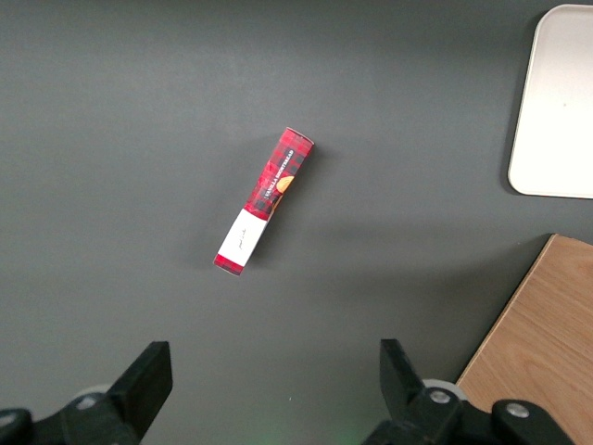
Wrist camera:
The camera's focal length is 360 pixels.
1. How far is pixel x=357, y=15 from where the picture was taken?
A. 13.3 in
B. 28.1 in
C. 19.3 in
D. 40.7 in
C
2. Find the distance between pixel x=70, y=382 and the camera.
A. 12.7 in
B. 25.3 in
B
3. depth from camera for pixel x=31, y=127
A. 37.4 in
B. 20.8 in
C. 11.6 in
B
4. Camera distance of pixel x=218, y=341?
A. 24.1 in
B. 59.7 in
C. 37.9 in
A
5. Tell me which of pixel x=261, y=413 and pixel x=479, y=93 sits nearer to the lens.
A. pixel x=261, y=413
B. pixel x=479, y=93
B
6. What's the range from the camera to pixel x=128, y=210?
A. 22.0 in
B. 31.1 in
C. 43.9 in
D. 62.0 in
A
